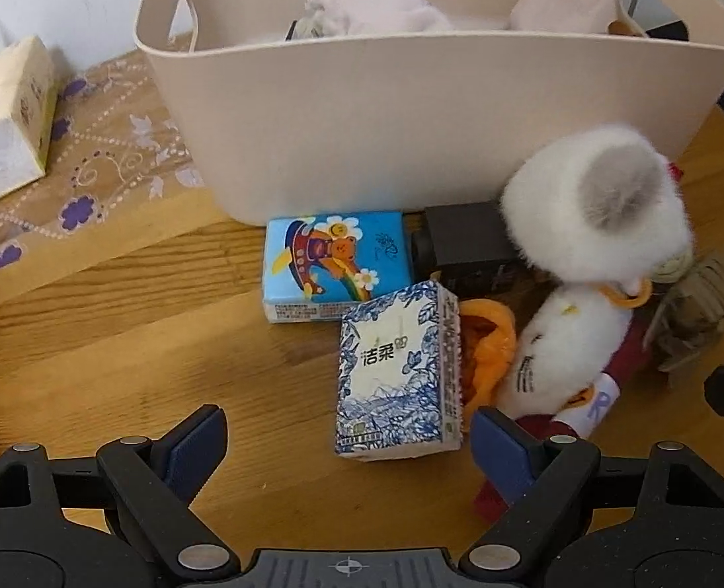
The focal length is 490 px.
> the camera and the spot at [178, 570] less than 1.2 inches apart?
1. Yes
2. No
2. No
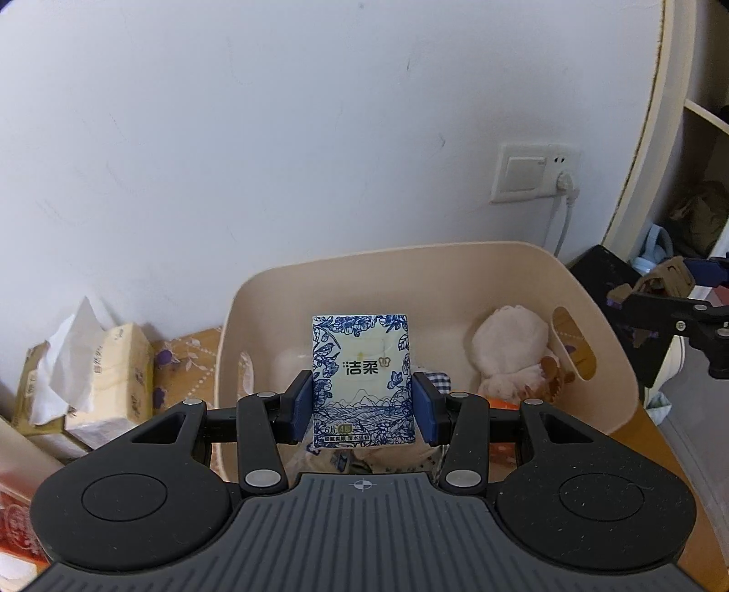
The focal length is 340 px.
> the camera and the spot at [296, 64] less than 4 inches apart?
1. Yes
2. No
2. No
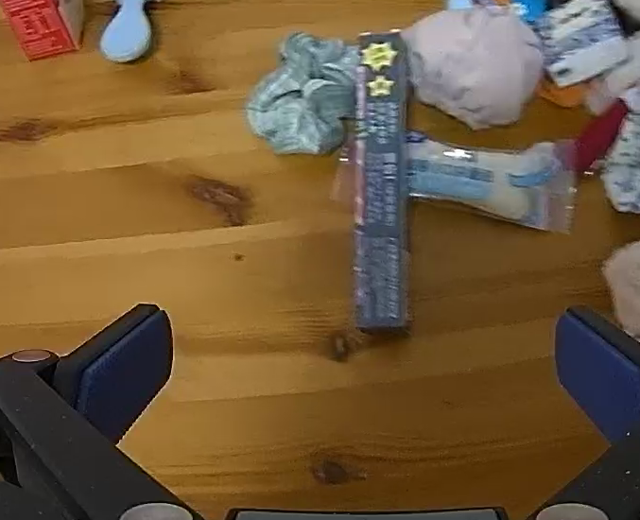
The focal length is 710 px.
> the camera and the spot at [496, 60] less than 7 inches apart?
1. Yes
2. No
2. No
